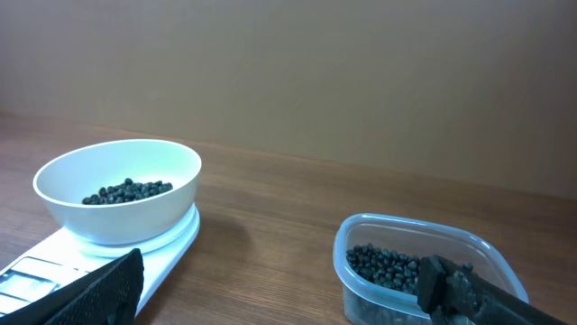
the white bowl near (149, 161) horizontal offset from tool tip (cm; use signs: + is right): -19
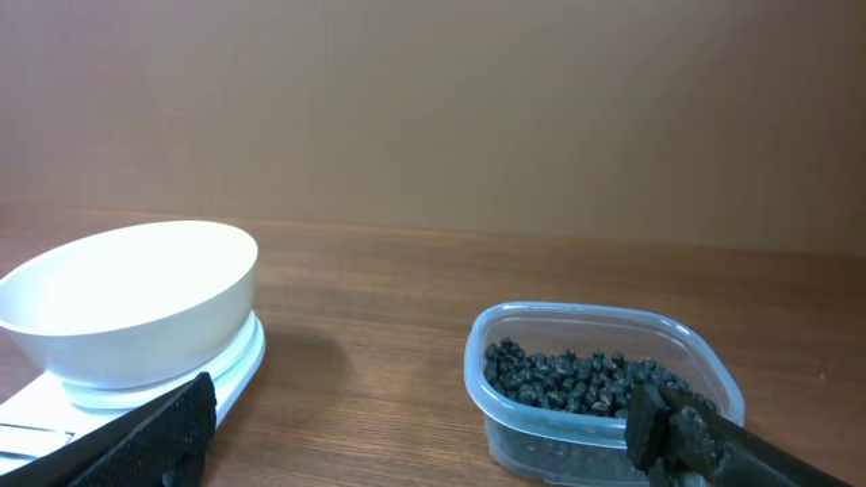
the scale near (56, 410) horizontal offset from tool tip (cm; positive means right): -26
